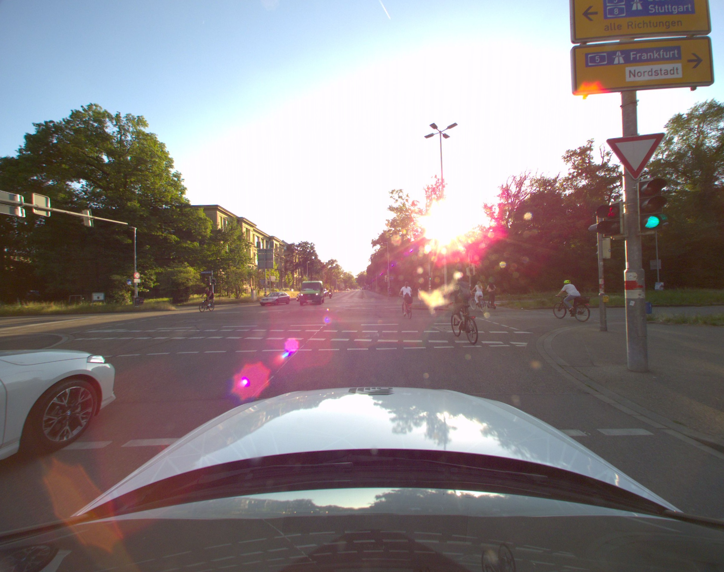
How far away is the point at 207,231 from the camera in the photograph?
134 feet

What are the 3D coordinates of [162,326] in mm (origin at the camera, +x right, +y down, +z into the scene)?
(-9585, 1949, 12715)

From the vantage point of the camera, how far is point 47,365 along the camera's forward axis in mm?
2617

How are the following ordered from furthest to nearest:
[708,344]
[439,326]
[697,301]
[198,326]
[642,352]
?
[697,301], [198,326], [439,326], [708,344], [642,352]

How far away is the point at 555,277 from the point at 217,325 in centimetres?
3696

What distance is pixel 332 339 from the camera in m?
8.13

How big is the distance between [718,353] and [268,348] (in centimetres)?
971

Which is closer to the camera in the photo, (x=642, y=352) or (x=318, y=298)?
(x=642, y=352)

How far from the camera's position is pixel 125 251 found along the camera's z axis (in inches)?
1514

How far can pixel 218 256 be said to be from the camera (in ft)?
128

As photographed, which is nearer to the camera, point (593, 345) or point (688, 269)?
point (593, 345)

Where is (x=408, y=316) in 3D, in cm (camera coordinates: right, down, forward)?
(213, 164, 1382)

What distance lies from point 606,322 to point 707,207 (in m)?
39.9

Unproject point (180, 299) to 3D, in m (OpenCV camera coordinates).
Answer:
(-21.08, 1.71, 30.50)

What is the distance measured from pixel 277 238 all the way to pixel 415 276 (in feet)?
166

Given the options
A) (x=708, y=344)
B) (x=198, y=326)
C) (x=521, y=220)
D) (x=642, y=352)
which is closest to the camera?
(x=642, y=352)

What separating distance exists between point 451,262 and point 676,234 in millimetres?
25031

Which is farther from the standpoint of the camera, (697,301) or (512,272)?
(512,272)

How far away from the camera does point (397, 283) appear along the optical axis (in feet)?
138

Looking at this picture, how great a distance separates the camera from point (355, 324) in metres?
11.2

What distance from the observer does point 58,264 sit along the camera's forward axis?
2941 cm

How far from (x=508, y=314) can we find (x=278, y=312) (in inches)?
542

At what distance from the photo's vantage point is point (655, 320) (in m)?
10.0
